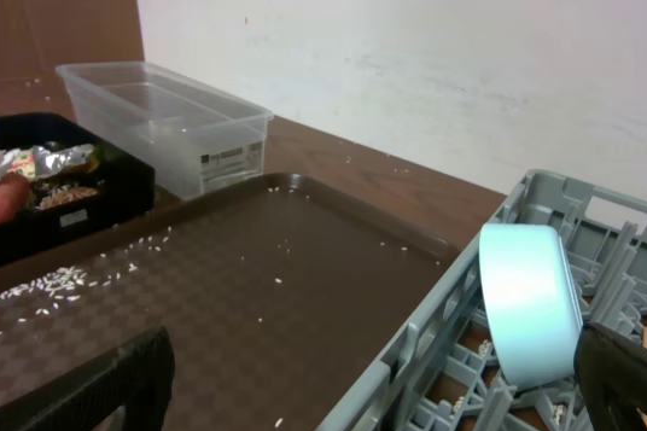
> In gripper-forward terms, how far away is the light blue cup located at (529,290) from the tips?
0.119 m.
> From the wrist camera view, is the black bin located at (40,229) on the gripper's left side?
Yes.
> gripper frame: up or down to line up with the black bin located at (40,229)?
Down.
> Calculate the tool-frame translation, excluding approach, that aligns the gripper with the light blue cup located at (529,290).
Right 0.089 m, then down 0.064 m.
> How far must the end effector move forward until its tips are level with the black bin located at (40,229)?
0.240 m.
